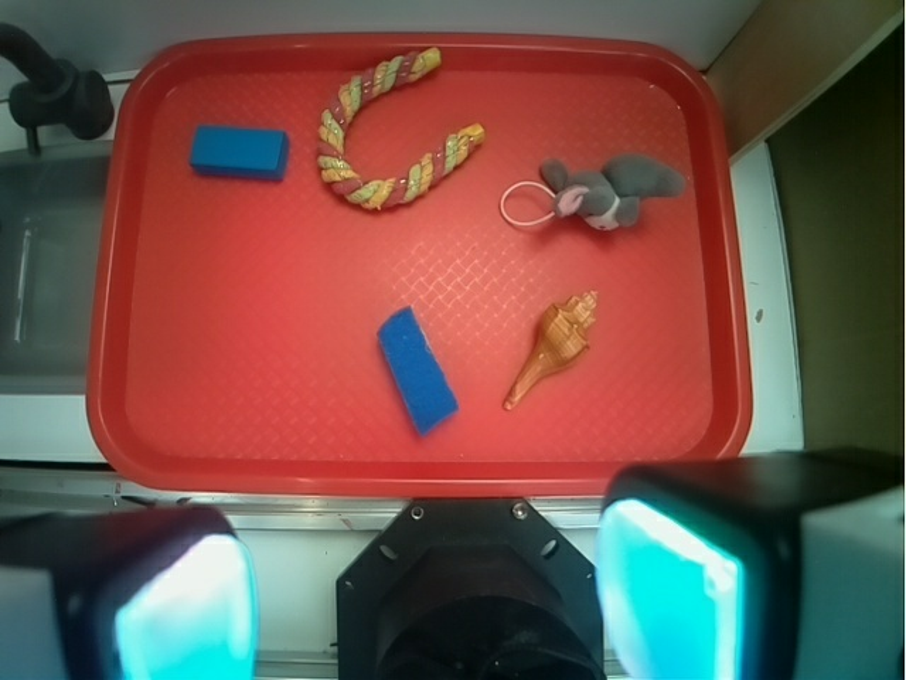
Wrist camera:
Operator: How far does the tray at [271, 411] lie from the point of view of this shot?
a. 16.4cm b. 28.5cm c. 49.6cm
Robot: b
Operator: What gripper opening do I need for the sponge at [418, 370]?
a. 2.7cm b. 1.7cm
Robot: a
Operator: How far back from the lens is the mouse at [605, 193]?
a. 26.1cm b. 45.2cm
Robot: a
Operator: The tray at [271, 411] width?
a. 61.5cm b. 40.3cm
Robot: b
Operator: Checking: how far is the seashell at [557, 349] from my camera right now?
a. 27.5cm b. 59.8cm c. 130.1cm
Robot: a
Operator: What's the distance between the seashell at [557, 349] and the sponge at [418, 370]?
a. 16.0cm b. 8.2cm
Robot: b
